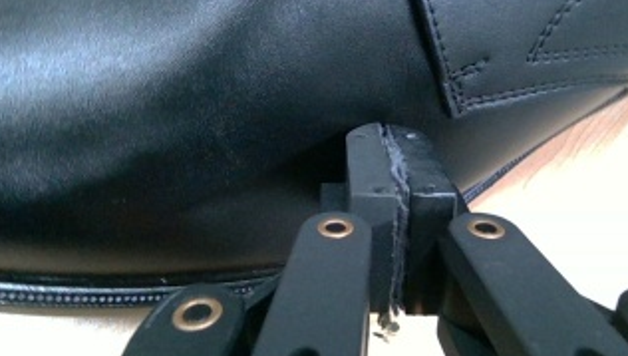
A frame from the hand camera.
What is the depth value of the spot at x=366, y=267? Answer in centimetres. No need to be exact.
6

Tell me the distance between the camera and the spot at x=507, y=164. Answer in centimetres. No need to be exact.
15

Does the spot at x=32, y=341 lie beyond 20 cm of the camera?
No.

Give me the depth of the spot at x=497, y=219. Answer in centimetres. No need to be exact.
8

Work out how far the spot at x=350, y=102 is from the camera's viewpoint. Answer in centimetres. No need to be exact.
10

